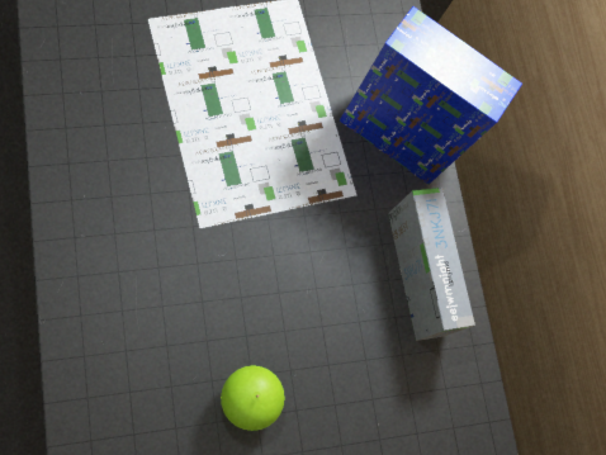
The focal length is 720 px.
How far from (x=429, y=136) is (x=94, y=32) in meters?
0.453

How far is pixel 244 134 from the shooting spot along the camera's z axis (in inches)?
36.79

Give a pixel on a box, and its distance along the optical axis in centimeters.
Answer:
(427, 98), 81.5 centimeters

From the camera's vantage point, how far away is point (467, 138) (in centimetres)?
83.4

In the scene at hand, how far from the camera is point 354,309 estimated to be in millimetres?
899

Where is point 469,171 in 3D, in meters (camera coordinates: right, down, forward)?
(0.328, -0.110, 1.433)

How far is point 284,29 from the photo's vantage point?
0.990 metres

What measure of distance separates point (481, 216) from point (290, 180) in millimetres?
596

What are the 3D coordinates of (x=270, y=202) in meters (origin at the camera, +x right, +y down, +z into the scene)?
(-0.041, -0.032, 0.916)

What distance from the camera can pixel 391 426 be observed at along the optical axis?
0.867 m

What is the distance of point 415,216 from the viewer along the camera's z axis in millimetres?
858

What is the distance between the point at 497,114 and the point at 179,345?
445 millimetres

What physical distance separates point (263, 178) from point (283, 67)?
0.532ft

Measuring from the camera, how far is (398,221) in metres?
0.911

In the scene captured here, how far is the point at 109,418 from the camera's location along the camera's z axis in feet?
2.639
